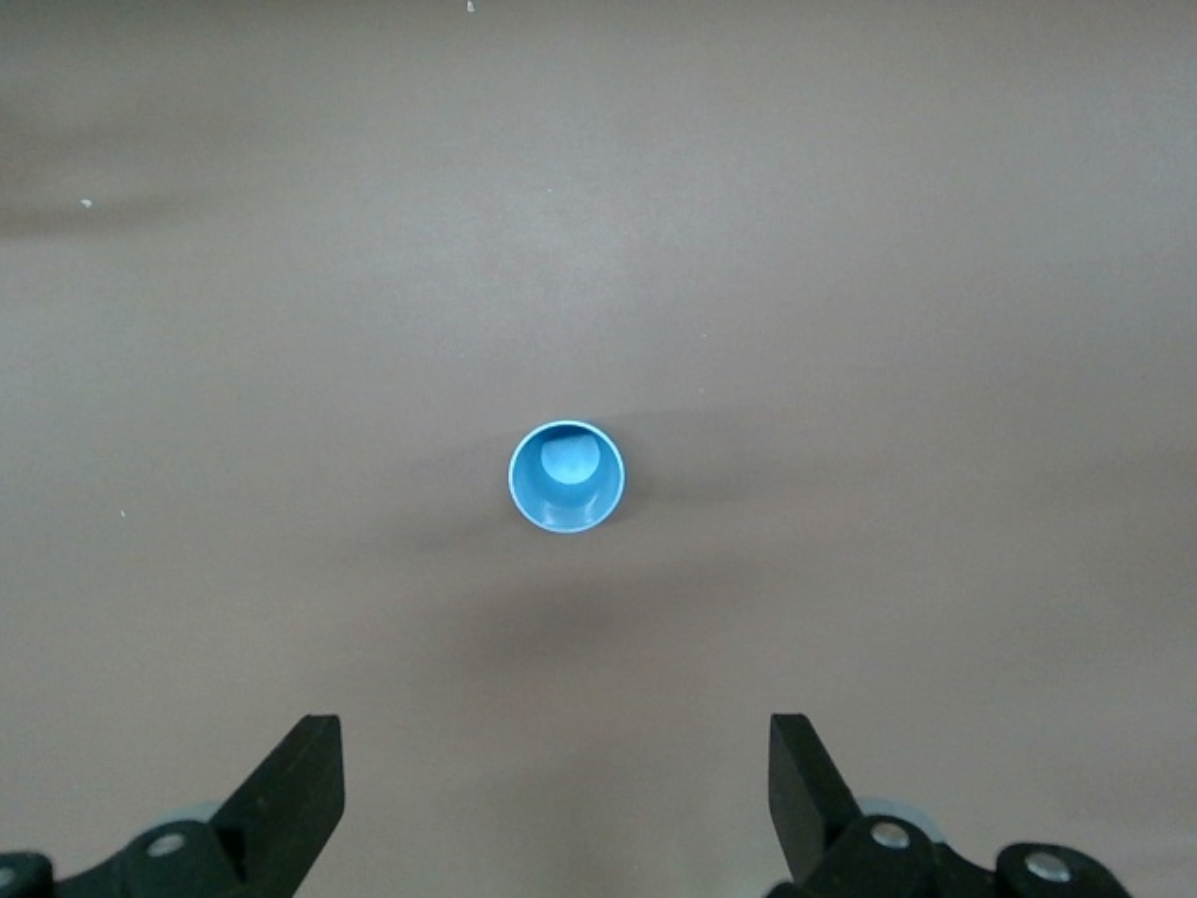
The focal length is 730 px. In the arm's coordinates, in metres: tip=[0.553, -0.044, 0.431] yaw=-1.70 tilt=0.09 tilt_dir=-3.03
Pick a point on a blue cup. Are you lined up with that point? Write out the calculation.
Blue cup: pixel (567, 476)
Where the gripper would land: (580, 443)
Offset right in the image ≈ -0.011 m
Offset up in the image ≈ -0.026 m
Image right, in the arm's axes = (cos(yaw), sin(yaw)) = (cos(-1.70), sin(-1.70)) = (-0.129, -0.992)
Image up, in the arm's axes = (-sin(yaw), cos(yaw)) = (0.992, -0.129)
Move = offset right * image right + offset up * image up = -0.011 * (-0.129, -0.992) + (-0.026) * (0.992, -0.129) = (-0.024, 0.014) m
Goal = tip + move = (0.553, -0.044) + (-0.024, 0.014) = (0.529, -0.030) m
Length of the move = sqrt((-0.024)^2 + 0.014^2) = 0.028 m
Lined up (within 0.02 m)? 0.028 >= 0.02, so no
